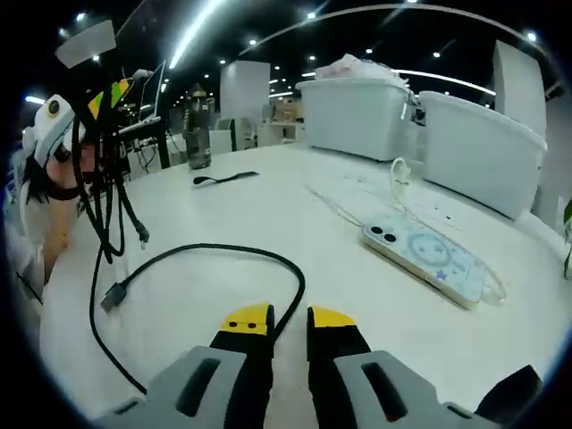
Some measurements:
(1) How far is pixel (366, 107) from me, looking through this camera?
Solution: Approximately 19.8 inches
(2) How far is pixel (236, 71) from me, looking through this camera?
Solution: Approximately 144.0 inches
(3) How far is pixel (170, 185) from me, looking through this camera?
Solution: Approximately 14.4 inches
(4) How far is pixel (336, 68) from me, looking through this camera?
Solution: Approximately 20.7 inches
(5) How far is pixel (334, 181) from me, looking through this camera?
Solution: Approximately 14.7 inches
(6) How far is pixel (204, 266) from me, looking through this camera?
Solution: Approximately 6.3 inches
